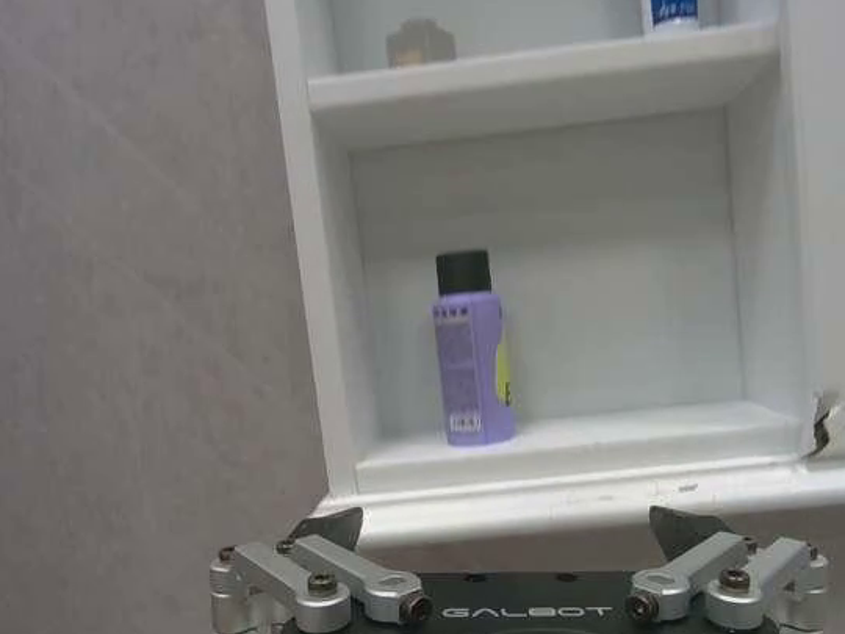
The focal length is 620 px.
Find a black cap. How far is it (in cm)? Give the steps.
Location: (463, 271)
Opposite edges: (437, 274), (488, 270)
Span in pixels = √((488 − 437)² + (274 − 270)²) = 51 px
Physical span ≈ 3.3 cm
Depth = focal length × physical span ÷ span in pixels = 620 × 3.3 ÷ 51 = 40.1 cm
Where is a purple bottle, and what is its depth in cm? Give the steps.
Location: (467, 313)
Opposite edges: (460, 252), (482, 443)
Span in pixels = √((482 − 460)² + (443 − 252)²) = 192 px
Physical span ≈ 12.0 cm
Depth = focal length × physical span ÷ span in pixels = 620 × 12.0 ÷ 192 = 38.8 cm
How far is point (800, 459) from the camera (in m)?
0.342
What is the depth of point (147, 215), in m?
0.456
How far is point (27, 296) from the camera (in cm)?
46.7
